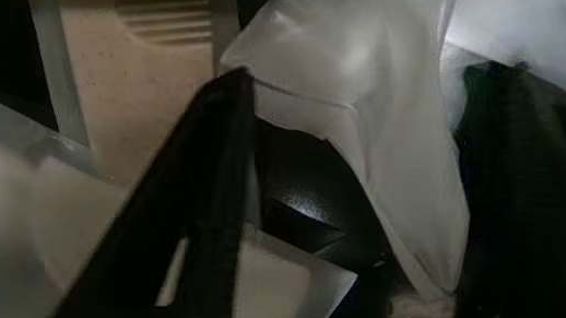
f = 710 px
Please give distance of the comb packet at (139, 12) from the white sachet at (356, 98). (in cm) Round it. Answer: Roughly 4 centimeters.
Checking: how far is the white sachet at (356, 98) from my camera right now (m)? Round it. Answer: Roughly 0.14 meters.
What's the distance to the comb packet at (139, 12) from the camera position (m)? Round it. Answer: Roughly 0.14 meters.
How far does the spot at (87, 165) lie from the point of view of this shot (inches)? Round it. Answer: Roughly 6 inches.
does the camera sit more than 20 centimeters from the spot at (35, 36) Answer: No.
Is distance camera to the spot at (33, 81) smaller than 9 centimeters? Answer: No.
